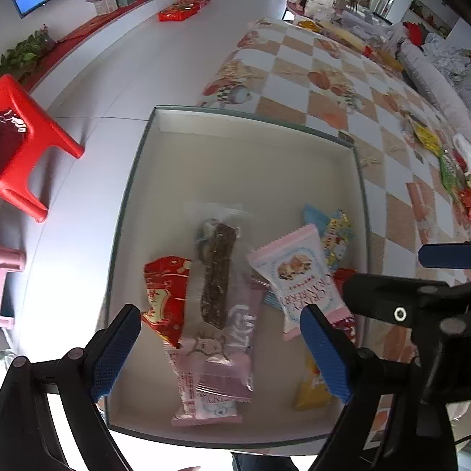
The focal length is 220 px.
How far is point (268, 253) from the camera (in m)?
0.160
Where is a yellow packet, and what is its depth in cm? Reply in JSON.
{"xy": [312, 388], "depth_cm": 15.0}
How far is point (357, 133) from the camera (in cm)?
23.1
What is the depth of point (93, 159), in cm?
80.5
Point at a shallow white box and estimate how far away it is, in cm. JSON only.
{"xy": [253, 119], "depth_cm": 18.1}
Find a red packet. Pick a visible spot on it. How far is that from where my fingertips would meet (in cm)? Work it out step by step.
Where the fingertips would meet: at (219, 305), depth ≈ 13.1 cm
Red packet: at (164, 290), depth ≈ 13.9 cm
Forward = object depth − fingertip depth = 13.9 − 13.1 = 0.8 cm
Right of the fingertips ≈ -3.6 cm
Down from the fingertips ≈ -0.7 cm
Total distance = √(forward² + right² + down²) = √(0.8² + (-3.6)² + (-0.7)²) = 3.8 cm
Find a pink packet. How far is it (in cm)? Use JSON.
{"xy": [215, 366], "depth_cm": 13.7}
